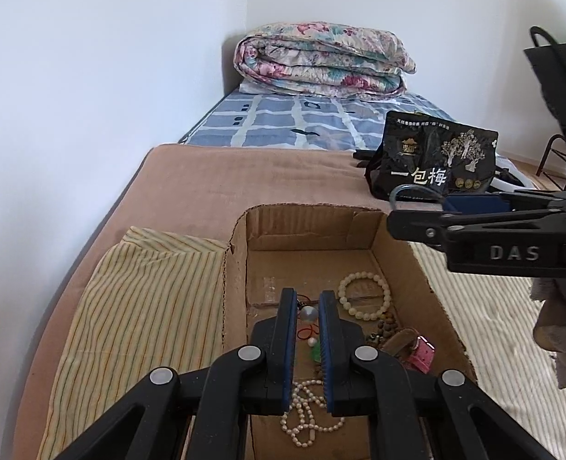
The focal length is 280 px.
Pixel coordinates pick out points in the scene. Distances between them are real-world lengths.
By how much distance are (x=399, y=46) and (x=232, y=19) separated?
2.336 ft

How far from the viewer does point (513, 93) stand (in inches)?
51.29

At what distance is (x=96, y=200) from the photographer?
0.366 metres

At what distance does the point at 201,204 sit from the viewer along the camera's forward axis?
1.357ft

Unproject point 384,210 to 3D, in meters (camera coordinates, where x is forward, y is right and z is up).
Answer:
(0.423, 0.158, 0.031)

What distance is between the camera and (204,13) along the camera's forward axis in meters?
0.661

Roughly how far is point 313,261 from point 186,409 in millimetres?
265

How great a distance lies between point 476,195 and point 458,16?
1.769 metres

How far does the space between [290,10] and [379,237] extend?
1.471 meters

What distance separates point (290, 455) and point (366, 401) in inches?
6.17

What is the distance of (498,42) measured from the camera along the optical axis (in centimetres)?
111.3

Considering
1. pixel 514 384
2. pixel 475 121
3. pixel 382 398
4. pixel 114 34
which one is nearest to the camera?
pixel 382 398

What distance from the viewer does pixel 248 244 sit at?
328 millimetres

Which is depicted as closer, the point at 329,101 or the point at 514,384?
the point at 514,384

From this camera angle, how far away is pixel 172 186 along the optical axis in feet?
1.463

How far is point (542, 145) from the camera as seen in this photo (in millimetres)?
1479

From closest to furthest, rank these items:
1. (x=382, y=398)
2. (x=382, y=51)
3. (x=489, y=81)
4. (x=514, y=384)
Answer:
(x=382, y=398) < (x=514, y=384) < (x=382, y=51) < (x=489, y=81)

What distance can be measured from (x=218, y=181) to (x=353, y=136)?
39.8cm

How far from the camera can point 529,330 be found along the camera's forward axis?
0.234m

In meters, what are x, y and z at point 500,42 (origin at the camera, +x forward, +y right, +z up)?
(1.105, 1.369, 1.219)

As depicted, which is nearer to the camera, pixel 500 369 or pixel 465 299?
pixel 500 369

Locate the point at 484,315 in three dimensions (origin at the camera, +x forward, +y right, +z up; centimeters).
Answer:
(26.0, 23.3, -10.2)

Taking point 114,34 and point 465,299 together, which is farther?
point 114,34
